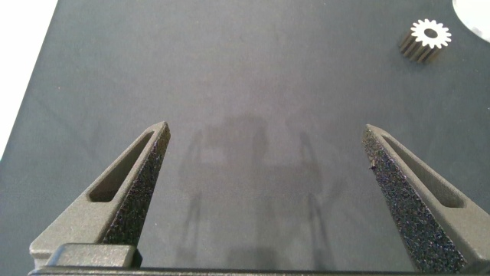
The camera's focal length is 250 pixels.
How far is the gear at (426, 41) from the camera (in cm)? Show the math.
True span ≈ 3.7 cm
Endpoints: (410, 31), (439, 50)
Apparent span = √((439 - 410)² + (50 - 31)²) = 35 px
Depth = focal length · true span / apparent span = 250 · 3.7 / 35 = 26.4 cm
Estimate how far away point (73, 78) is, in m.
0.281
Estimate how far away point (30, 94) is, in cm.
27.3
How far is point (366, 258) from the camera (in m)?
0.211
